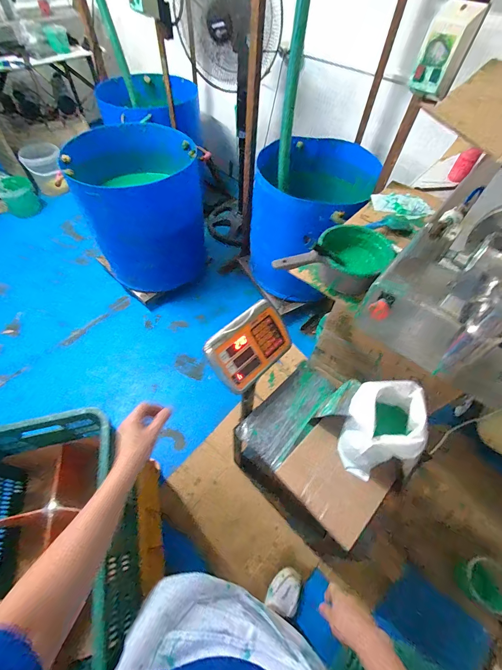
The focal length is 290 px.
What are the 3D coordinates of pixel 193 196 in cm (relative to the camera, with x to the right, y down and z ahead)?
(-29.9, -71.2, 148.0)

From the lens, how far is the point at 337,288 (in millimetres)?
740

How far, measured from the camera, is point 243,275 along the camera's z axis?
5.921 feet

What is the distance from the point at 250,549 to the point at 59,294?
1585 mm

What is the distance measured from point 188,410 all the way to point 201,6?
202.6 cm

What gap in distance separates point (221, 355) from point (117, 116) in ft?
5.020

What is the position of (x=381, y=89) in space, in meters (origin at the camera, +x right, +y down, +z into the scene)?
(0.571, -1.072, 1.254)

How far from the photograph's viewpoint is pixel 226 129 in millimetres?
2117

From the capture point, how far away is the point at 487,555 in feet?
3.830

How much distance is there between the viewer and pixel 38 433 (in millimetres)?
710

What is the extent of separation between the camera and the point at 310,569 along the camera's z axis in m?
1.028

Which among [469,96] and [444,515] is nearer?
[469,96]

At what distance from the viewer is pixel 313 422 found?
78.0 centimetres

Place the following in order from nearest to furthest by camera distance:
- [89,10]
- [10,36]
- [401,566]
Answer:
[401,566]
[89,10]
[10,36]

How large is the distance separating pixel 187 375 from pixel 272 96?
1.522m

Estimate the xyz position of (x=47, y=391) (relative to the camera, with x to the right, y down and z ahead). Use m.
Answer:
(-0.956, 0.266, 1.347)

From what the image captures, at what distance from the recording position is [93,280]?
1755 millimetres

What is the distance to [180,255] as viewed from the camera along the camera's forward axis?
165.6cm

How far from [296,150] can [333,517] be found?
1.503 meters

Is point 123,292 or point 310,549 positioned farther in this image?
point 123,292

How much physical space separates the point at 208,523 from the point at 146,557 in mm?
310

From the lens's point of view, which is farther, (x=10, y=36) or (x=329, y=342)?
(x=10, y=36)

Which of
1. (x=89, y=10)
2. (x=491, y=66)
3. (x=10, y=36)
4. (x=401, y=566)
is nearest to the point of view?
(x=491, y=66)
